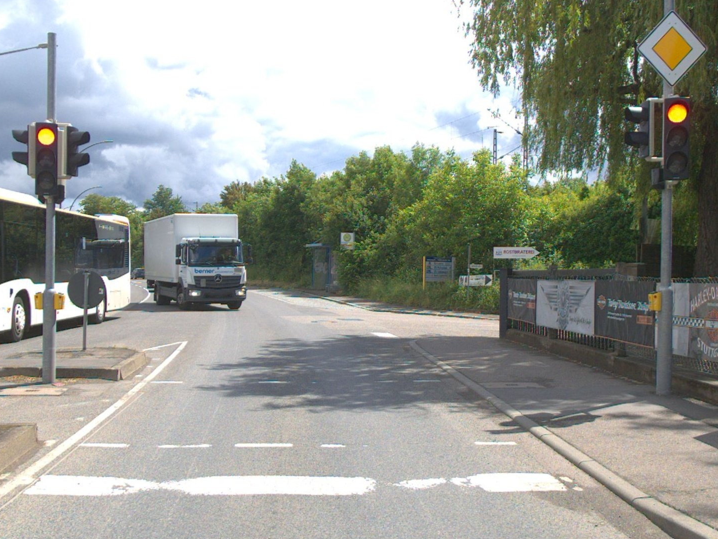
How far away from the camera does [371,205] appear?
47311 mm

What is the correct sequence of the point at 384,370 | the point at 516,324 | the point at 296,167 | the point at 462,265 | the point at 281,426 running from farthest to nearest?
1. the point at 296,167
2. the point at 462,265
3. the point at 516,324
4. the point at 384,370
5. the point at 281,426

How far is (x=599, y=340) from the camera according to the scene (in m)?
13.3

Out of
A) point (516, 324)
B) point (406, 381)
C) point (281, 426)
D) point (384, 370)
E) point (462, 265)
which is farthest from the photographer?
point (462, 265)

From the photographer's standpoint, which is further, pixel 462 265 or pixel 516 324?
pixel 462 265

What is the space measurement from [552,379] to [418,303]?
2476 centimetres

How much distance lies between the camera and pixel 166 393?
967 cm

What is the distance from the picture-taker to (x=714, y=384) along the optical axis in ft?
28.8

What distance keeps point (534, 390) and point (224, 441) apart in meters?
4.16

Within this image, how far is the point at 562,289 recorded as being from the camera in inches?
546

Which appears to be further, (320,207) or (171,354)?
(320,207)

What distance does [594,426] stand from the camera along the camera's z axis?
7.52m

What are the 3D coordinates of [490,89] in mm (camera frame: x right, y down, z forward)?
(3083, -4011, 19031)

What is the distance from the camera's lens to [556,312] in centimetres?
1411

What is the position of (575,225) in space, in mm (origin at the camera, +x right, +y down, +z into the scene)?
(9970, -1939, 37496)

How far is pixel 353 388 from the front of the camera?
10.2 m

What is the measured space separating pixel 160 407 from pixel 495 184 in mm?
28162

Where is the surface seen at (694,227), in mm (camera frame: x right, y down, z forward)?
(8772, -1035, 21345)

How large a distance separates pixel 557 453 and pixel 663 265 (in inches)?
640

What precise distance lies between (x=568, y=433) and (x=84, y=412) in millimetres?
4919

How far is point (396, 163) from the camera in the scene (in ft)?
159

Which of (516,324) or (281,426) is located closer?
(281,426)

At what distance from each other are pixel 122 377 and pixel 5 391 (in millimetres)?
1500
